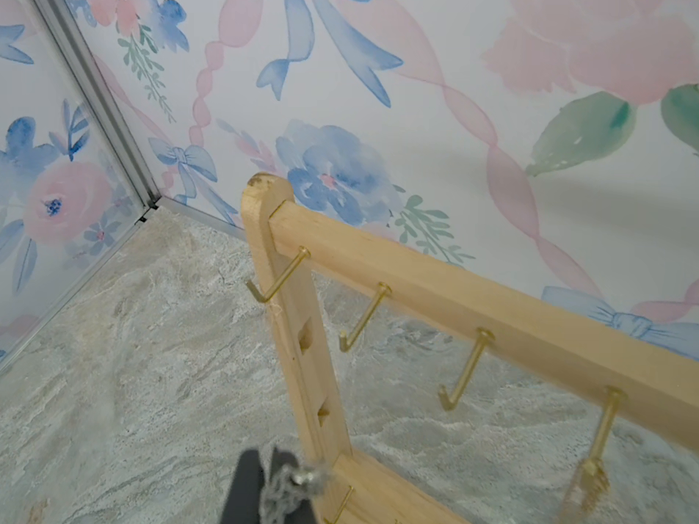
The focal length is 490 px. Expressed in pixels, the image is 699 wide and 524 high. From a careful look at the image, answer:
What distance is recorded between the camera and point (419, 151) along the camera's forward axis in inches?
18.29

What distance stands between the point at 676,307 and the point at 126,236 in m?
0.715

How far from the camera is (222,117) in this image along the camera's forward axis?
57.7 cm

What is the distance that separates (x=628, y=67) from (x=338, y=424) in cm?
30.6

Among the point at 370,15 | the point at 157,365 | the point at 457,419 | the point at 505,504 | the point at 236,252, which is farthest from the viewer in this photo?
the point at 236,252

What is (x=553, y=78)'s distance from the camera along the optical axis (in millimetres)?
359

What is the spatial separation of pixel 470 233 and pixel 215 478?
347 mm

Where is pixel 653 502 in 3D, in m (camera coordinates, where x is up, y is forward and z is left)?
(-0.181, 0.485, -0.246)

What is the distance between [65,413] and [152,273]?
7.98 inches

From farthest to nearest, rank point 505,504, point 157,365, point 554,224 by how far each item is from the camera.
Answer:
point 157,365 → point 505,504 → point 554,224

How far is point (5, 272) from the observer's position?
65.6 centimetres

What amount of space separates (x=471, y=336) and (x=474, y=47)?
0.247 m

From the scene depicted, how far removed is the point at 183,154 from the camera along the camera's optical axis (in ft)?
2.274

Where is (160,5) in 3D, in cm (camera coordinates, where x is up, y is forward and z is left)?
(26.5, 49.4, 21.0)

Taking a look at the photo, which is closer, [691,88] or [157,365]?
[691,88]

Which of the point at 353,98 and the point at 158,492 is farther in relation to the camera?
the point at 158,492

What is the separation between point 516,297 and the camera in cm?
18.9

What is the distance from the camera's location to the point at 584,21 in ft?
1.061

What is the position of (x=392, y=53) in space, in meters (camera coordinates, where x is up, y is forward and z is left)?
(0.163, 0.403, -0.033)

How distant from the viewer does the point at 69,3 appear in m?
0.570

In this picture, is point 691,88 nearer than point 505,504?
Yes

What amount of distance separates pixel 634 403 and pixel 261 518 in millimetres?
137

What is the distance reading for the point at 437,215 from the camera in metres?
0.516
